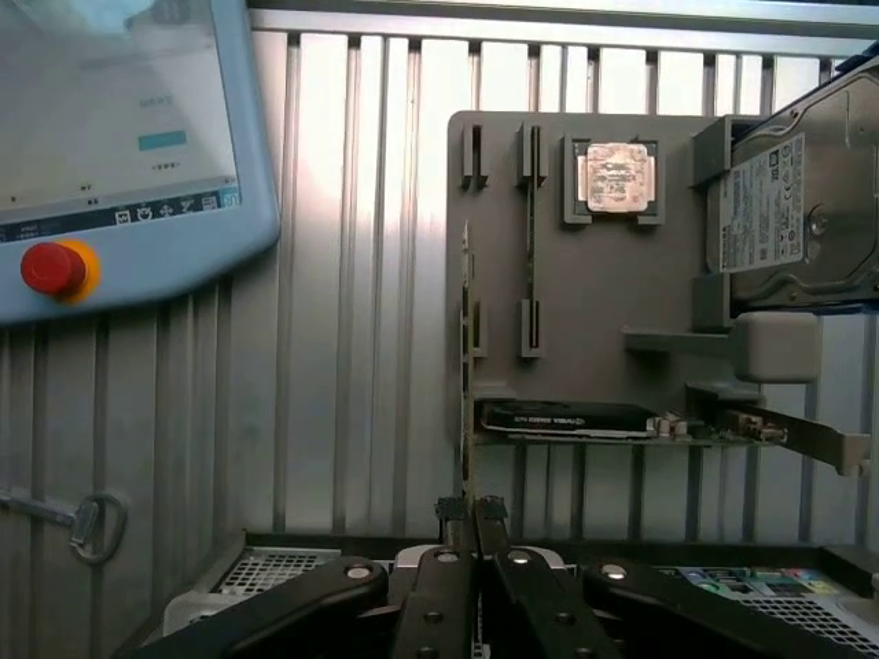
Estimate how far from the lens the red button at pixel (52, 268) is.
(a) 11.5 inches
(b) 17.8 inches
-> a
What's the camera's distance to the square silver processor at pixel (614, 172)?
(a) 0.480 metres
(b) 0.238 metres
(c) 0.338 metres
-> c
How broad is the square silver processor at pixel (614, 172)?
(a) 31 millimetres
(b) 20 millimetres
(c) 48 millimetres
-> c
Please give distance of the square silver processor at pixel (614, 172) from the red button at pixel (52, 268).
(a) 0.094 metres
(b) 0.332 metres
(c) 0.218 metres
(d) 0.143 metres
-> b
